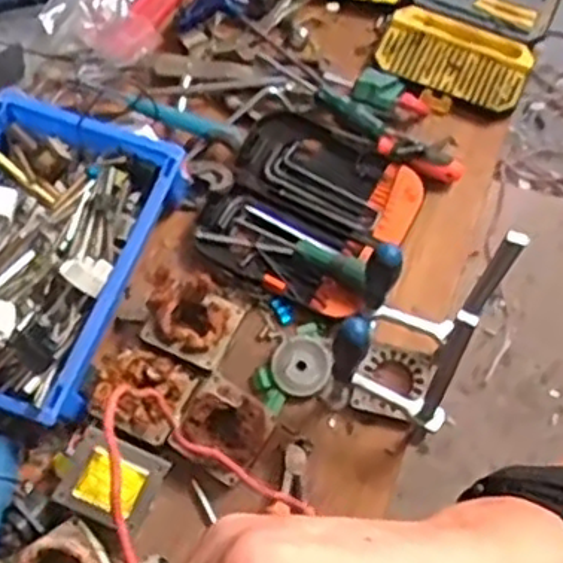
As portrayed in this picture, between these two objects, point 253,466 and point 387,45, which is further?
point 387,45

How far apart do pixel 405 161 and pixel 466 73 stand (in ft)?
0.57

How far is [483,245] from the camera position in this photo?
5.936 ft

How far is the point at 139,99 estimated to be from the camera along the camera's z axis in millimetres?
982

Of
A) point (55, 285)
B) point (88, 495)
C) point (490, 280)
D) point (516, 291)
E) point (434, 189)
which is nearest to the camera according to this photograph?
point (490, 280)

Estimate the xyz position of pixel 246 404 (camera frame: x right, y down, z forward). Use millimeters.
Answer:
(-34, 122, 837)

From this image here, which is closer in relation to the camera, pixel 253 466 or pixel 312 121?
pixel 253 466

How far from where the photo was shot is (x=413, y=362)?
0.88m

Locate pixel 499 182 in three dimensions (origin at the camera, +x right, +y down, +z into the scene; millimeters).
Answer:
(489, -222, 1830)

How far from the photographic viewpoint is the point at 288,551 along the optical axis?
0.22m

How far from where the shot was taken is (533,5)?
3.565 feet

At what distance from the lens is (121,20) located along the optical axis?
1.05m

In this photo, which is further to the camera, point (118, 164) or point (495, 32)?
point (495, 32)

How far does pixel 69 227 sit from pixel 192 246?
5.55 inches

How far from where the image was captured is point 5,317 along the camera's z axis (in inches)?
32.74

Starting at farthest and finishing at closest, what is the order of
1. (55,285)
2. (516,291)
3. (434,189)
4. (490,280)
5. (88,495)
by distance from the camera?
(516,291), (434,189), (55,285), (88,495), (490,280)

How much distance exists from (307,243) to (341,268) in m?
0.05

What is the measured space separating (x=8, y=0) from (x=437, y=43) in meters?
0.54

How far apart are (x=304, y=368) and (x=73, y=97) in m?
0.43

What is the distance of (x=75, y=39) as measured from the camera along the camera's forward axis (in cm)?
104.4

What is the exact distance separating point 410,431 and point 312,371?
0.12 meters

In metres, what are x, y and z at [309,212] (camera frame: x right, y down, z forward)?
(0.032, -0.080, 0.954)

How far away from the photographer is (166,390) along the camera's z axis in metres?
0.85
